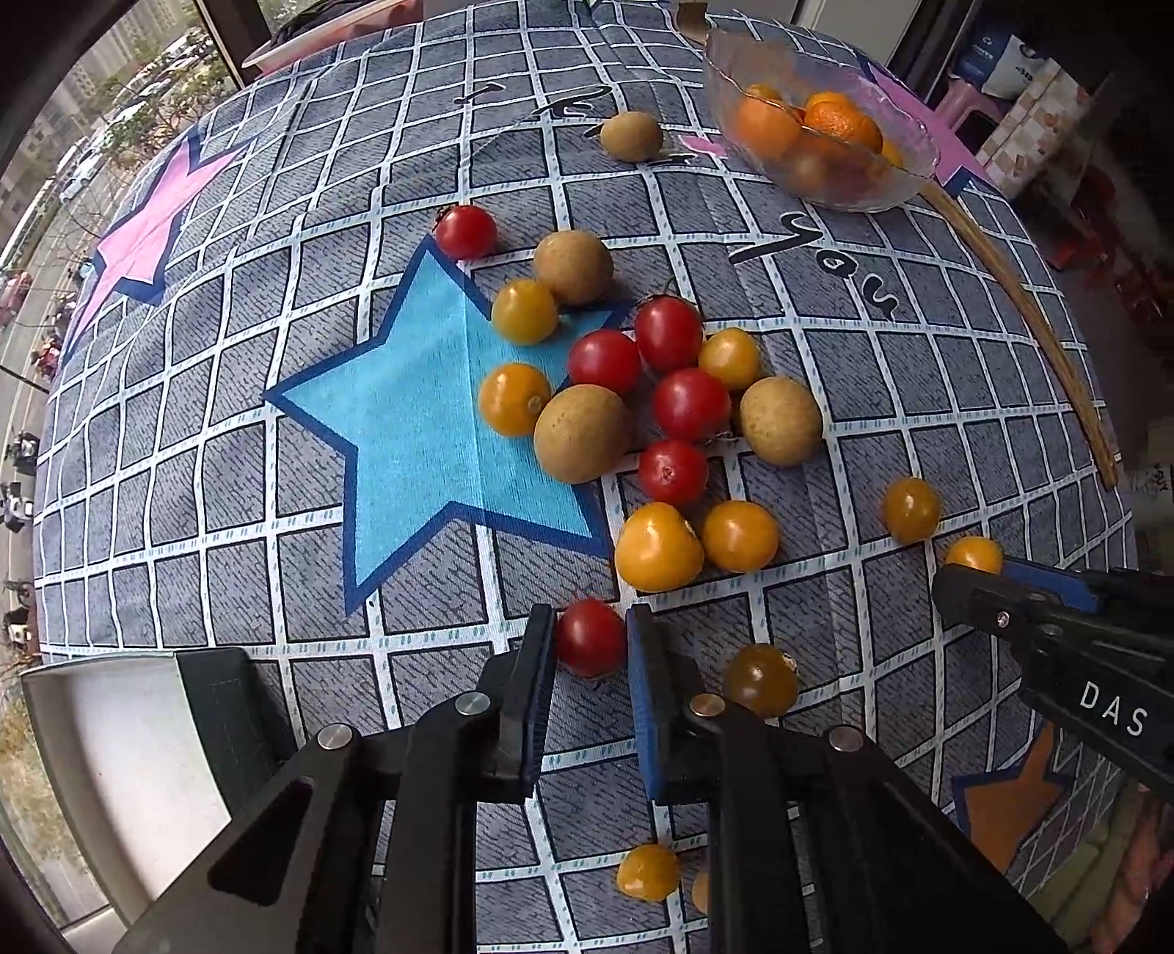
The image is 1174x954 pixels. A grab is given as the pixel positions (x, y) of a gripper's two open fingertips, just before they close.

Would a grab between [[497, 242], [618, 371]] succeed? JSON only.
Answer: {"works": false, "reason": "blocked"}

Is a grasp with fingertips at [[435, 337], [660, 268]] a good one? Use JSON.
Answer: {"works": true}

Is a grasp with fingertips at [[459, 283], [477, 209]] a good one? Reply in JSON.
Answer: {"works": true}

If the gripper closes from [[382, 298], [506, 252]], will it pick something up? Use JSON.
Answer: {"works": false, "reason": "slips"}

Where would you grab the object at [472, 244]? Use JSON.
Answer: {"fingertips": [[392, 257], [551, 232]]}

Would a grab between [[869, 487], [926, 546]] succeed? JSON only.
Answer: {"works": true}

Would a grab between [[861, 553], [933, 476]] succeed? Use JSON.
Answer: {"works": true}

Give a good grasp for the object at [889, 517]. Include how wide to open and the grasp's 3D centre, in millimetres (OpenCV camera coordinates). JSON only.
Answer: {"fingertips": [[849, 525], [946, 503]], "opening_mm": 53, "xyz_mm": [112, 4, 136]}

